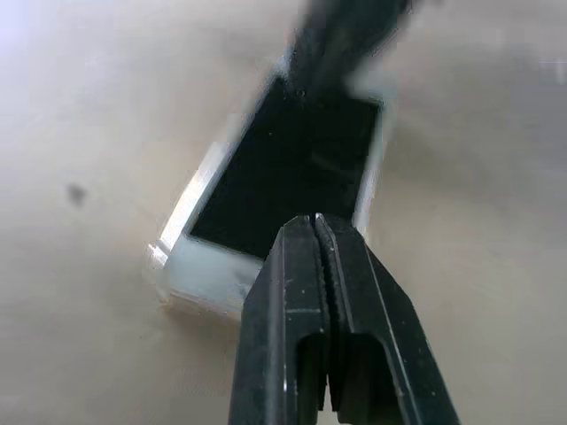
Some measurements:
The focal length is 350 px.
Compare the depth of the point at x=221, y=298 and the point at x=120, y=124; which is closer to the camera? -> The point at x=221, y=298.
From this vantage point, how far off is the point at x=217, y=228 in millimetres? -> Approx. 111 mm.
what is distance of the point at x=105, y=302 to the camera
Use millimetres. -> Approx. 103 mm.
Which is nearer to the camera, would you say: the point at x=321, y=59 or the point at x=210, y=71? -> The point at x=321, y=59.
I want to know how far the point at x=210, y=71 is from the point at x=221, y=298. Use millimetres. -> Approx. 112 mm.
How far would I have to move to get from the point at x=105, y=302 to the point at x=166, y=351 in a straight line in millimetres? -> Approx. 24 mm.
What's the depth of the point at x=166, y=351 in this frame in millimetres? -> Approx. 96 mm.
